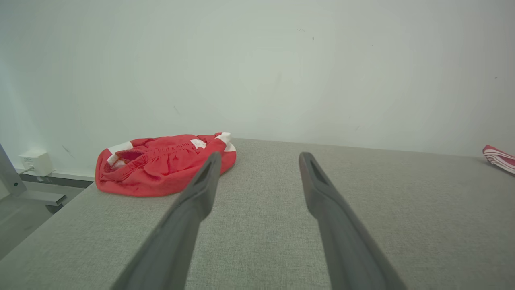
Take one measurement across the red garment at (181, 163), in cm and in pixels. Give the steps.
Real size ≈ 24.9 cm
Edge pixels: (95, 172), (235, 159)
Apparent size = √((235 - 95)² + (172 - 159)²) = 141 px
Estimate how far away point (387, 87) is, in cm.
56.9
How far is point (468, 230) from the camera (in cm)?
24.8
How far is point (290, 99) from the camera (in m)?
0.600
